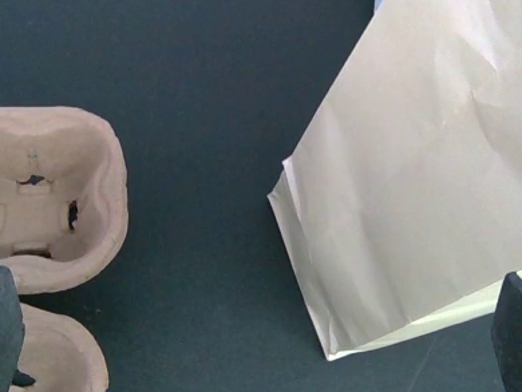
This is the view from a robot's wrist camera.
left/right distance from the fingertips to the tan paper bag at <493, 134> Right 7.2 cm.
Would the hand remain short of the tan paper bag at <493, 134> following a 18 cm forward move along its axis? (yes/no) No.
